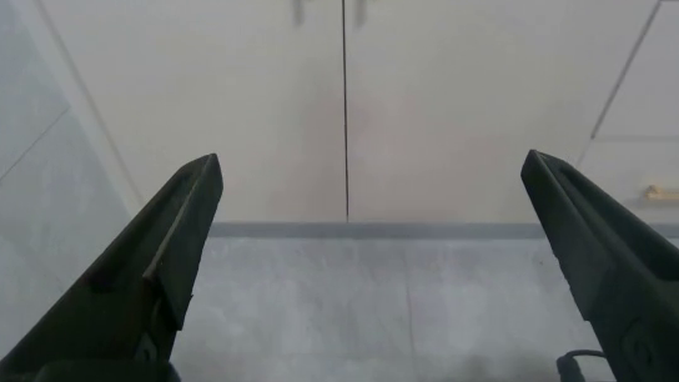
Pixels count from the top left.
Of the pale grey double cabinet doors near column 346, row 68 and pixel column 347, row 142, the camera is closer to the pale grey double cabinet doors near column 346, row 68.
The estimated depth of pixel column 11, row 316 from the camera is 53 cm.
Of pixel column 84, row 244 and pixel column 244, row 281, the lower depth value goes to pixel column 84, row 244.
